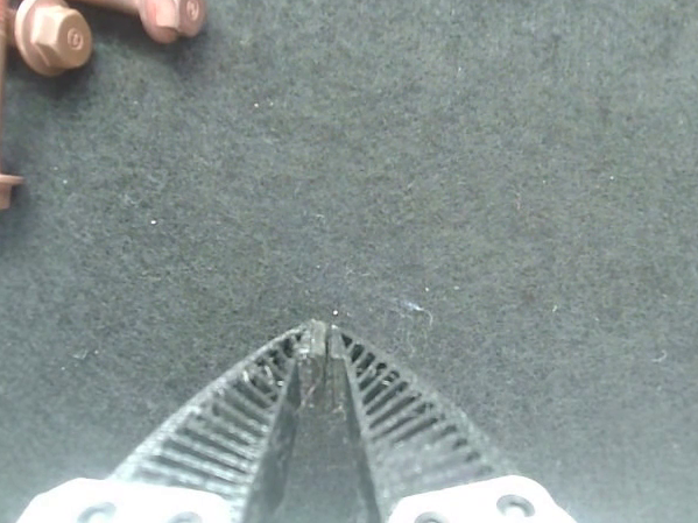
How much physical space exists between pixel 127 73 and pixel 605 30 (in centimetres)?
14.8

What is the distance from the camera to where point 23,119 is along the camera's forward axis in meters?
0.161

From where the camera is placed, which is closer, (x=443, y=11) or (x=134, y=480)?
(x=134, y=480)

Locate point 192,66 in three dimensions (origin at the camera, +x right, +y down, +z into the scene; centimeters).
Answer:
(-4.8, -6.0, 16.2)

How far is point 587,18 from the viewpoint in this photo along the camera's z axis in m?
0.164

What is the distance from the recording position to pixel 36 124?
6.32 inches

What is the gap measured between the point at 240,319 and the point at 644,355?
12.0 centimetres

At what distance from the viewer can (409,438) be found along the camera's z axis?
0.094m

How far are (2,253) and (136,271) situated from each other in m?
0.041

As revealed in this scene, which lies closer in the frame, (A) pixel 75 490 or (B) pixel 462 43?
(A) pixel 75 490

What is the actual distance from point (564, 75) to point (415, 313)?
3.40 inches

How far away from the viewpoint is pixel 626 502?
6.11 inches

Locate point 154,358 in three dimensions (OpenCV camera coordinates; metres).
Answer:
(-0.057, 0.028, 0.154)

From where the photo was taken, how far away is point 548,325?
15.8cm

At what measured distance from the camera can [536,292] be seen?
0.519 feet

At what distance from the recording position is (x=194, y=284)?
156mm

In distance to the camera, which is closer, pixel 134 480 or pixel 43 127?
pixel 134 480

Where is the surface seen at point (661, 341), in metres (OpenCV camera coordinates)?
(0.092, 0.024, 0.157)

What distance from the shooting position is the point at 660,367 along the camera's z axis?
15.7 cm

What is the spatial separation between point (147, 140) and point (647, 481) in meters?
0.180
